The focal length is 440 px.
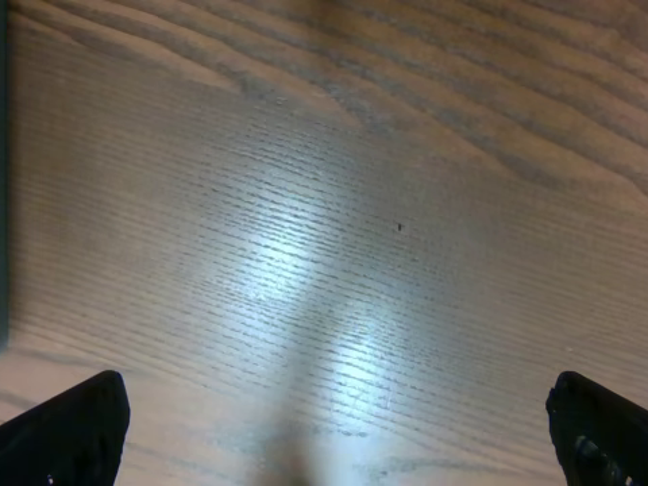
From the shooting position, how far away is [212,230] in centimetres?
23.4

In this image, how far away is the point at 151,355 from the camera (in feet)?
0.89

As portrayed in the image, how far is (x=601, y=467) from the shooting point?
73 mm

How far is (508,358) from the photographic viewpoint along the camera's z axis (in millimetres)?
248

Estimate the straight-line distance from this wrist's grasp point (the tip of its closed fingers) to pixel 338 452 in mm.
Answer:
219

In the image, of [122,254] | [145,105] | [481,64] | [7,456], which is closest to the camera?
[7,456]

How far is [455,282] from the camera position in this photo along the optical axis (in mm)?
232

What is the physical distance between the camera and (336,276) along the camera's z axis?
23.7 centimetres

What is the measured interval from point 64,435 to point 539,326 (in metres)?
0.23

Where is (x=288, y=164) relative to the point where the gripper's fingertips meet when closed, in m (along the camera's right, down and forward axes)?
(-0.019, -0.073, 0.121)

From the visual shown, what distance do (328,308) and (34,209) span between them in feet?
0.55

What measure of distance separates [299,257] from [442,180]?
0.274ft

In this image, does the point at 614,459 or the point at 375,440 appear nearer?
the point at 614,459

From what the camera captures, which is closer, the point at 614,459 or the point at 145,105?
the point at 614,459

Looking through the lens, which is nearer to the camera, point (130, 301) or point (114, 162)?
point (114, 162)

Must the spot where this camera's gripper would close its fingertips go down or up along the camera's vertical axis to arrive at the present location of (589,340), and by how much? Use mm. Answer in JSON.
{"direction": "down", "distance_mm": 21}

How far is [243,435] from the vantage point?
289 mm

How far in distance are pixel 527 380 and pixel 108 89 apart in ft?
0.90

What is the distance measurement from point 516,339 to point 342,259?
0.11 m

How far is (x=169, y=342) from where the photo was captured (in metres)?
0.26

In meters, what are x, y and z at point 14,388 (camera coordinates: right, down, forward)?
(-0.204, 0.096, 0.291)

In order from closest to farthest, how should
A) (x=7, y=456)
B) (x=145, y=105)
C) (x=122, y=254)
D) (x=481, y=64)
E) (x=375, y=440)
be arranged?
(x=7, y=456), (x=481, y=64), (x=145, y=105), (x=122, y=254), (x=375, y=440)

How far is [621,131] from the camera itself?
196 millimetres

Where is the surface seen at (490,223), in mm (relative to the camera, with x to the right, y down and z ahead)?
(84, -10, 218)

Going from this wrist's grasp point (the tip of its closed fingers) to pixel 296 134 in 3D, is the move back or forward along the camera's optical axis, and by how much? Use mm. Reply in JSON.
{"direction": "forward", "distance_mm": 115}

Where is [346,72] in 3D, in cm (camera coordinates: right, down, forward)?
(1.0, -7.7, 19.8)

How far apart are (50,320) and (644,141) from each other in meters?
0.33
